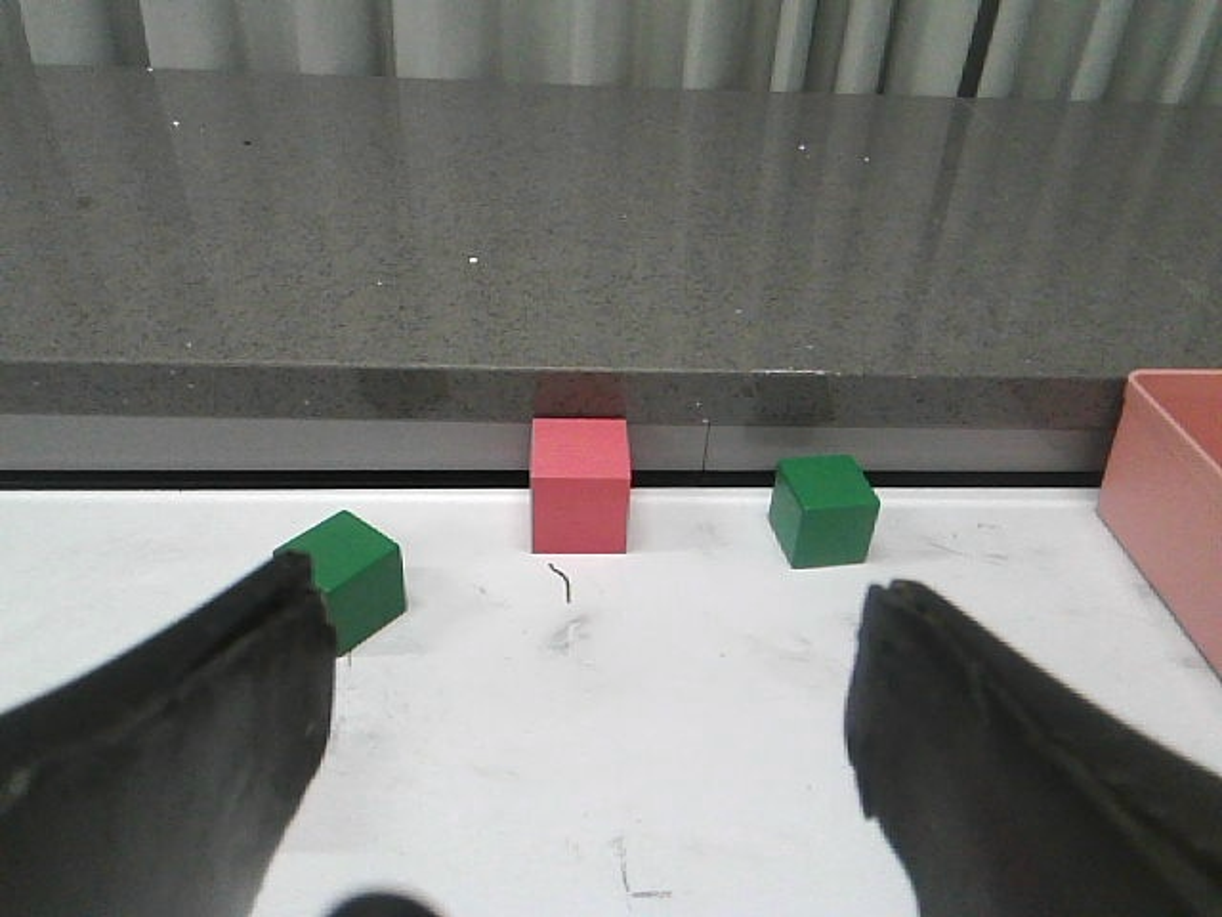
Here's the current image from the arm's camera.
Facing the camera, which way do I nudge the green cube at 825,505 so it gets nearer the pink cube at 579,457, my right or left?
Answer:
Right.
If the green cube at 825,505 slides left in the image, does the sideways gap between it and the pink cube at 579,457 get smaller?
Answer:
Yes.
